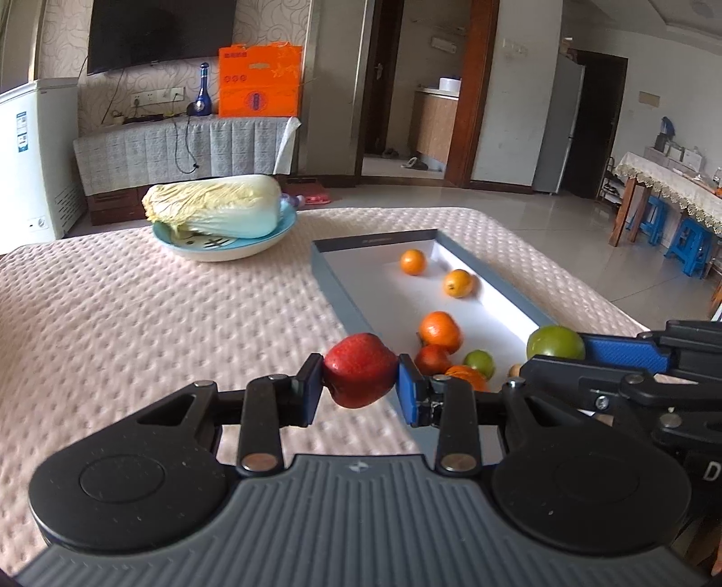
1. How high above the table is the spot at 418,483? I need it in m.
about 0.147 meters
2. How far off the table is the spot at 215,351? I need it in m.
about 0.000 meters
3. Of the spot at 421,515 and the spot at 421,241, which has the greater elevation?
the spot at 421,515
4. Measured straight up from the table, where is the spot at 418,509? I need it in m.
about 0.148 meters
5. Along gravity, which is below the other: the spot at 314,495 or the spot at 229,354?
the spot at 229,354
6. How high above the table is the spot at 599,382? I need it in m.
about 0.133 meters
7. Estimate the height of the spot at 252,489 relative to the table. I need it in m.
about 0.145 meters
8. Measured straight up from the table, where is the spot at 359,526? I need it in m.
about 0.149 meters
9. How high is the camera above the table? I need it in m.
about 0.203 meters
